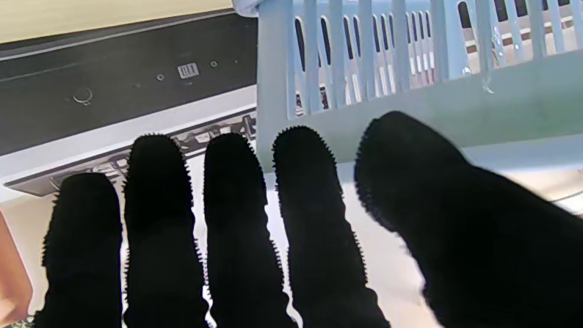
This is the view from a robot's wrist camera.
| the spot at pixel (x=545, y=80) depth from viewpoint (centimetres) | 18.1 |
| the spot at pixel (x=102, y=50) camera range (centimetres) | 46.9 |
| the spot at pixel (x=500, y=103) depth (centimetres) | 19.0 |
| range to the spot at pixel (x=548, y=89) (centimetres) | 18.0 |
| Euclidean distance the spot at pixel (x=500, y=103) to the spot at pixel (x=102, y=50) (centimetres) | 43.8 |
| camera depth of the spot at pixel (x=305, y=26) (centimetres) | 27.4 |
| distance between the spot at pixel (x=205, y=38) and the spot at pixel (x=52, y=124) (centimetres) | 22.4 |
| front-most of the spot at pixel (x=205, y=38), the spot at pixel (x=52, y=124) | spot at pixel (x=52, y=124) |
